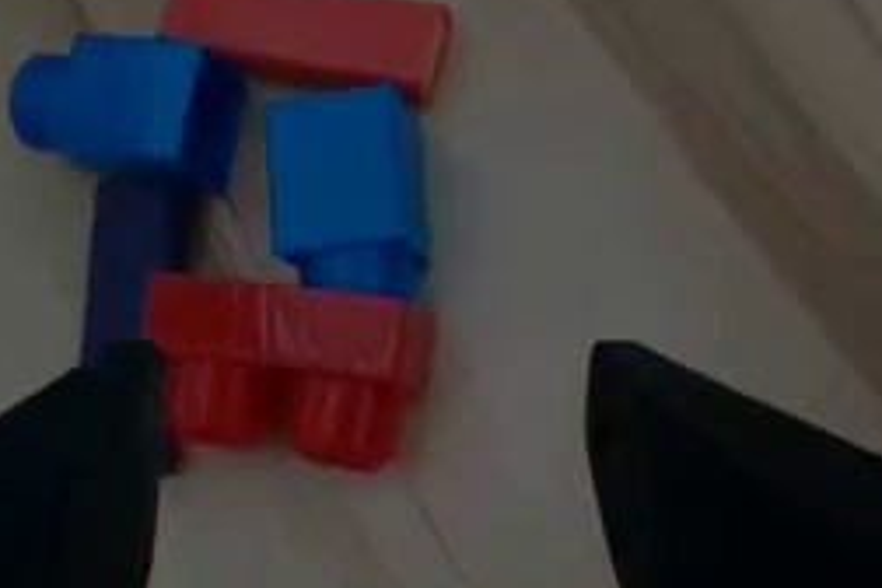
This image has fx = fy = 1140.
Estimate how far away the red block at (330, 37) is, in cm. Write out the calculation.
True span ~ 7.7 cm
Endpoints: (166, 10), (442, 56)
Span in pixels = sqrt((442 - 166)**2 + (56 - 10)**2) = 280 px
Distance = focal length * true span / span in pixels = 1140 * 7.7 / 280 = 31.4 cm
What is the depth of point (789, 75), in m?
0.268
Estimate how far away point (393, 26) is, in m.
0.290
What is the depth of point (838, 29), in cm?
26.6
